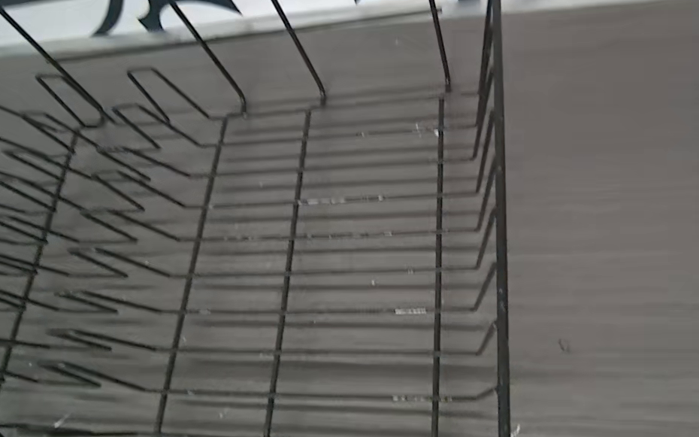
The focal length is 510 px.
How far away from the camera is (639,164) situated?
327 mm

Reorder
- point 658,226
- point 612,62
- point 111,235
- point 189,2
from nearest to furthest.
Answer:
point 658,226 → point 612,62 → point 111,235 → point 189,2

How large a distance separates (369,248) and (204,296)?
0.135 m

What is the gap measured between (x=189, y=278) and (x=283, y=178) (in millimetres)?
102

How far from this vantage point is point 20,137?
22.35 inches

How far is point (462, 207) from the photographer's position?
0.366 m

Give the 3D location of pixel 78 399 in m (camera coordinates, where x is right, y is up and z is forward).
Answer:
(-0.197, -0.127, 0.432)

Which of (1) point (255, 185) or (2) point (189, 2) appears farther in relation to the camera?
(2) point (189, 2)

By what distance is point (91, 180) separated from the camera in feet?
1.670

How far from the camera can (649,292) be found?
0.299 m

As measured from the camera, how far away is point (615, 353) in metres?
0.296

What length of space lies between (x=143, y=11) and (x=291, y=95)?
219 mm

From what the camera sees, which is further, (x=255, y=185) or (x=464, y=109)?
(x=255, y=185)

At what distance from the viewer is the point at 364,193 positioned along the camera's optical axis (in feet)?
1.312

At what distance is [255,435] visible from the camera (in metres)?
0.368

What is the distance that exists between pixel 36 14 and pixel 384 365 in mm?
531

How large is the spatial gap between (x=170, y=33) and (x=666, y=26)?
1.584ft

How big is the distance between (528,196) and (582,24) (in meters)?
0.151

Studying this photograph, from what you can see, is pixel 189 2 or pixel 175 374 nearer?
pixel 175 374

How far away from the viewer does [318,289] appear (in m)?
0.387

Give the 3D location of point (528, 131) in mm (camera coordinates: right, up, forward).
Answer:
(138, 63, 368)

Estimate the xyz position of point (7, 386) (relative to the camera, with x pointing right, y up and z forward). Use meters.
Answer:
(-0.262, -0.123, 0.463)

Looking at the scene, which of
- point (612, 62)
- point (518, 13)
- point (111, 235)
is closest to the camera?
point (612, 62)
